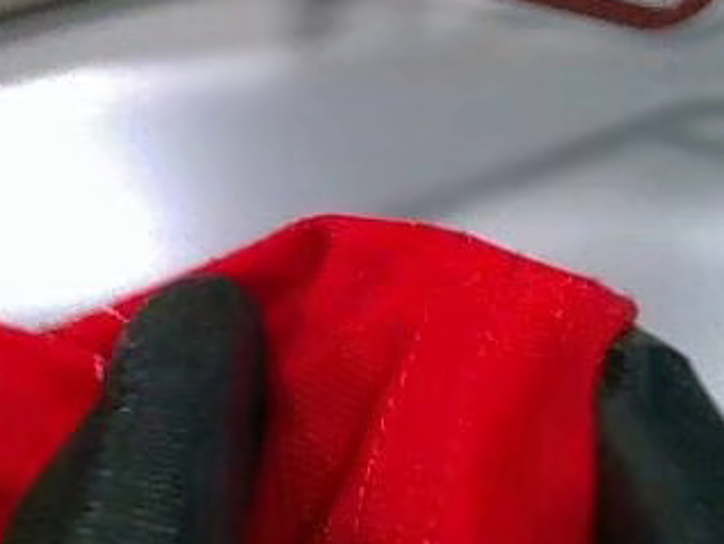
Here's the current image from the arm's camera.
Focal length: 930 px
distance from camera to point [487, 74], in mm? 235 millimeters.
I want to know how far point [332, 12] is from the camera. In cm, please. 25.6 centimeters.
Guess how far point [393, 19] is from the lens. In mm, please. 251 millimeters.
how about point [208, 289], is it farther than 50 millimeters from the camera Yep.
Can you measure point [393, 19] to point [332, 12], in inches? 0.7 inches.
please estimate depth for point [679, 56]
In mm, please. 227 millimeters.
